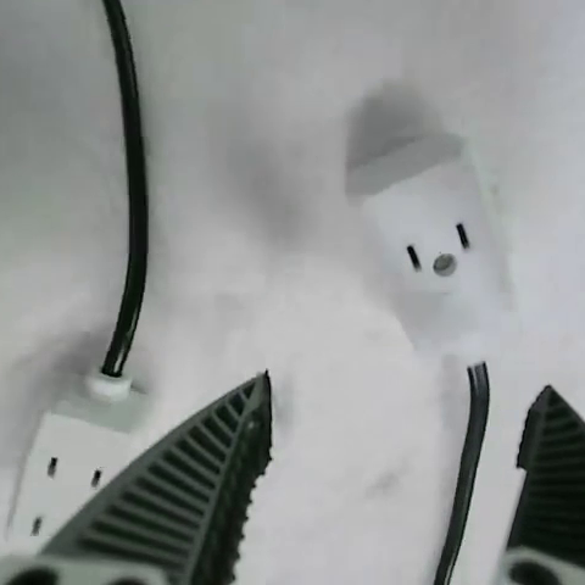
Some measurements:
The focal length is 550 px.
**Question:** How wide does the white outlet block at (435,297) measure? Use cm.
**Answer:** 3.2

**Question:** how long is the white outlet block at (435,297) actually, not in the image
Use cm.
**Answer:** 5.7

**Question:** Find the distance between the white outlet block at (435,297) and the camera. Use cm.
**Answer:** 15.5

